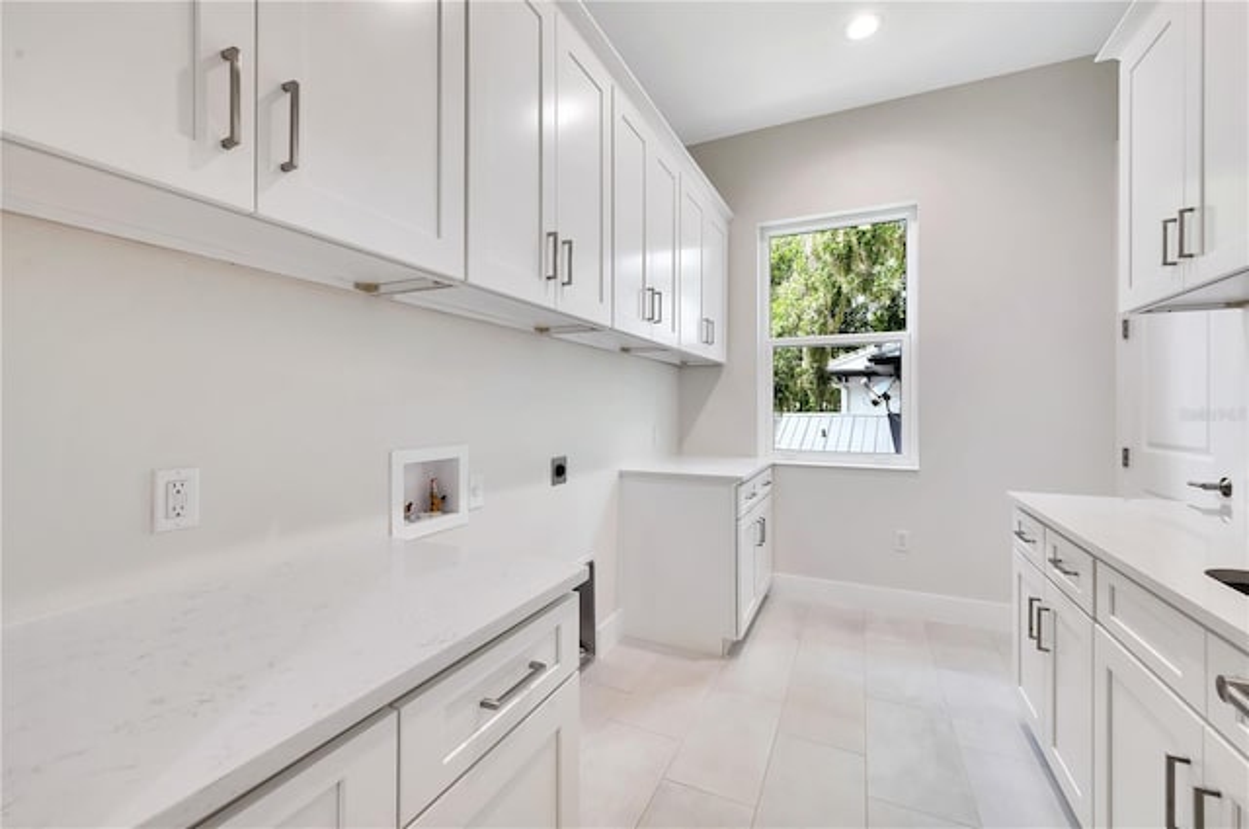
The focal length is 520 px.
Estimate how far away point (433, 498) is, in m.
1.573
